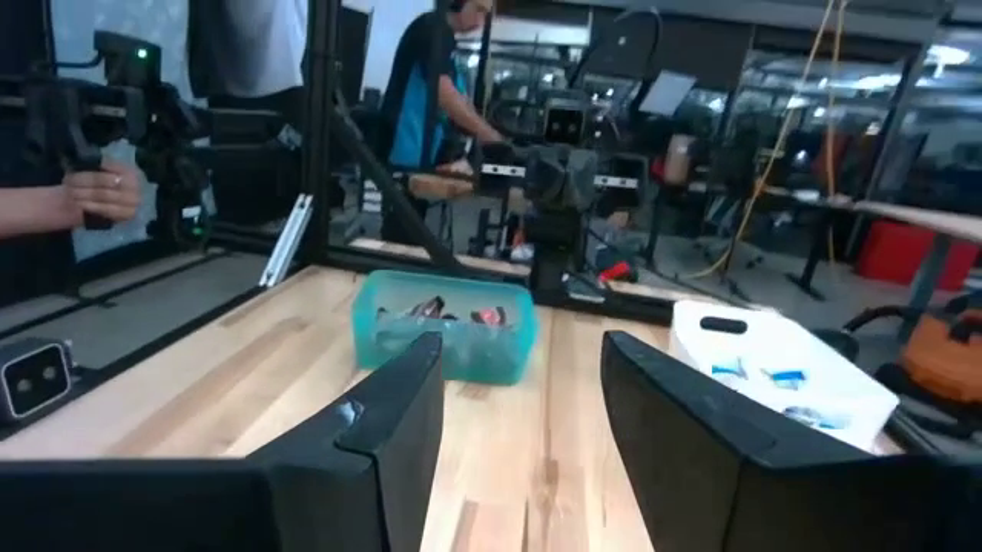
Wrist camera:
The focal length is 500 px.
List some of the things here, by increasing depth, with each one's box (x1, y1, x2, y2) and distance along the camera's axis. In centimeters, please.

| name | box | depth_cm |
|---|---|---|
| teal plastic bin | [351, 270, 537, 385] | 48.2 |
| blue and white packet | [764, 370, 807, 391] | 53.2 |
| white plastic bin | [669, 301, 899, 452] | 56.9 |
| orange backpack | [902, 301, 982, 405] | 249.7 |
| red box | [855, 221, 979, 291] | 414.8 |

